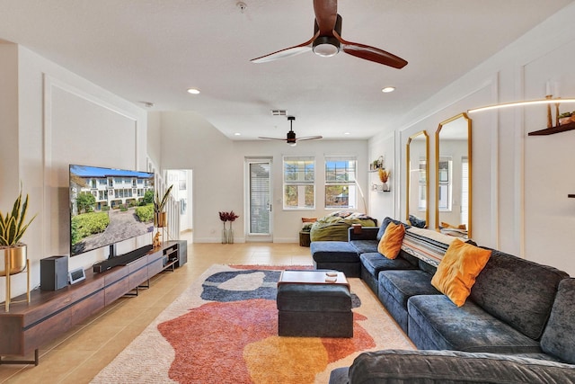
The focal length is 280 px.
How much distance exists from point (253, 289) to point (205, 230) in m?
3.72

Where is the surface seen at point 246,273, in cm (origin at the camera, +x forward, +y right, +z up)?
(447, -66, -131)

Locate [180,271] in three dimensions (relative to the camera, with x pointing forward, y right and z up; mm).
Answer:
(4715, -1821, -1341)

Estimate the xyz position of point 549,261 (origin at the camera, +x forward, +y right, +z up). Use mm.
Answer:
(2107, 1985, -524)

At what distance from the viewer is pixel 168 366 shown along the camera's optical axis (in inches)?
83.7

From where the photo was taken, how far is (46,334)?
2225 millimetres

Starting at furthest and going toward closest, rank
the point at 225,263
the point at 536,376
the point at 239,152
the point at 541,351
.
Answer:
the point at 239,152 > the point at 225,263 > the point at 541,351 > the point at 536,376

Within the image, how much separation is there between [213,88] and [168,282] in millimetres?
2844

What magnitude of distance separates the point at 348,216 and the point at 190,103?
409 cm

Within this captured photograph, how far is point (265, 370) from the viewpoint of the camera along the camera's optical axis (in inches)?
81.8

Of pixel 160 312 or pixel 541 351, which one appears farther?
pixel 160 312

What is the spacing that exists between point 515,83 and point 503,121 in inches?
12.7

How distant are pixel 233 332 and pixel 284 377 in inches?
32.0

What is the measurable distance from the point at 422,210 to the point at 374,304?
1580mm

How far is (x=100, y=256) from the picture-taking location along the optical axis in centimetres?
357

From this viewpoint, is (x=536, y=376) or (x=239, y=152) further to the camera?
(x=239, y=152)

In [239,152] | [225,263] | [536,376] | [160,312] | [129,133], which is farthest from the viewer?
[239,152]

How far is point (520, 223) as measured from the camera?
231cm

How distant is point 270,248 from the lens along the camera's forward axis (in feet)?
21.2

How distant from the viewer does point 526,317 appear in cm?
179

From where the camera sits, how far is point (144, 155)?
459 cm

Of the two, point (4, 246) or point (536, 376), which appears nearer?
point (536, 376)

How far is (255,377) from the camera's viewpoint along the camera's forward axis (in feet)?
6.54
